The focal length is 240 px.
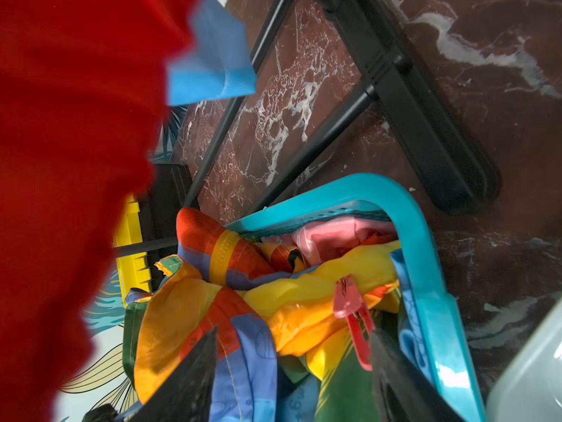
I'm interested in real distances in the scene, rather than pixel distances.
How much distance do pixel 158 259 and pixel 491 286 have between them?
0.624 metres

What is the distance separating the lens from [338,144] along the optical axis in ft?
0.867

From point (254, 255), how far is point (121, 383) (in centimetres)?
72.9

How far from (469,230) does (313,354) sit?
0.147 m

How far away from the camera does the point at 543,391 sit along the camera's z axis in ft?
0.483

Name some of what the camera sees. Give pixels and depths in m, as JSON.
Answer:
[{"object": "basket", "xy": [416, 226], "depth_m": 0.110}, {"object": "red clothespin", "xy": [352, 314], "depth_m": 0.123}]

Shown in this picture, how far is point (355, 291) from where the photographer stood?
0.126m

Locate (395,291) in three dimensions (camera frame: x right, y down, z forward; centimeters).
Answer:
(6.6, 4.3, 13.4)

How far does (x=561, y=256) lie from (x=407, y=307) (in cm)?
11.5

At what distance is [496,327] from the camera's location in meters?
0.170

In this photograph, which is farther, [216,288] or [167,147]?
[167,147]

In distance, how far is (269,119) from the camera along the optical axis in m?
0.357

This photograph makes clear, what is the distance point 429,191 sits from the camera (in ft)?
0.535

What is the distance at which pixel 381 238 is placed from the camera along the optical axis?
0.159 metres

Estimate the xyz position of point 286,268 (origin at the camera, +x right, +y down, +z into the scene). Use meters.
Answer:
(0.005, 0.046, 0.205)

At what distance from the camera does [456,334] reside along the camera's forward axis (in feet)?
0.336

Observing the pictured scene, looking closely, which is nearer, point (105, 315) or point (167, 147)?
point (105, 315)

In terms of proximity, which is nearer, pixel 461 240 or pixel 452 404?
pixel 452 404
